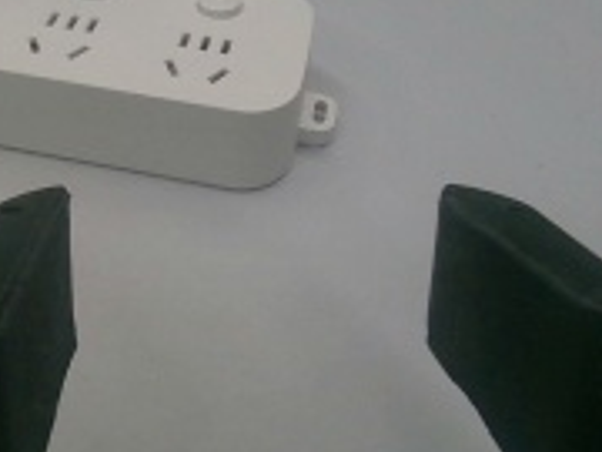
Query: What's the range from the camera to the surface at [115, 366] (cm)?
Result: 17.2
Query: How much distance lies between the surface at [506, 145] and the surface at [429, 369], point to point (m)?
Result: 0.095
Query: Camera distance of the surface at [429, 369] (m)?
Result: 0.188
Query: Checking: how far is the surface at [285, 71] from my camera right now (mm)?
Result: 209
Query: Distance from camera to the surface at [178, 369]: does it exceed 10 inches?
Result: No
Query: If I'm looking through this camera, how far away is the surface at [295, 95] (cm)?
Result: 20.5
